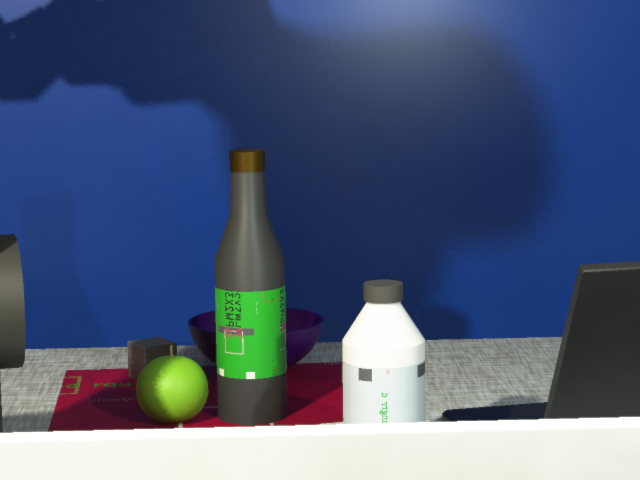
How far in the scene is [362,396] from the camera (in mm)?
1348

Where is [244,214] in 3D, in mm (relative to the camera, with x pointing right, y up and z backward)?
(-64, 21, -1500)

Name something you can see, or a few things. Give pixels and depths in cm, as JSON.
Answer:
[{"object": "bottle", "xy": [250, 302], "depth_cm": 149.8}]

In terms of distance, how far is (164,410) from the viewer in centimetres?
149.9

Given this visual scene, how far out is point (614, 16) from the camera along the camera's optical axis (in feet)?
6.521

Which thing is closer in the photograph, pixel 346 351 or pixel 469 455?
pixel 469 455

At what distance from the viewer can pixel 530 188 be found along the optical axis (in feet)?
6.610

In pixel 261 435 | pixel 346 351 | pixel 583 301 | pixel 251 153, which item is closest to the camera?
pixel 261 435

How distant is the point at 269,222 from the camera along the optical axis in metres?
1.512

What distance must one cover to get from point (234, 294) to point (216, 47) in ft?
1.780

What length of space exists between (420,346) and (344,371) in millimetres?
62

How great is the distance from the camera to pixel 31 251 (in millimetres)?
2002

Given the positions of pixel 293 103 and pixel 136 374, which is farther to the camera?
pixel 293 103

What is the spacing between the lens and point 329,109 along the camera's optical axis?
199.1 centimetres

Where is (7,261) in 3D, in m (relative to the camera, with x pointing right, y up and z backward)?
(-0.217, -0.015, -1.239)

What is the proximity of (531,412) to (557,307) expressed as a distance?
55.3cm

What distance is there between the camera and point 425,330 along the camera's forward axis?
6.679 feet

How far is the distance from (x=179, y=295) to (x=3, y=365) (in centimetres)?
75.9
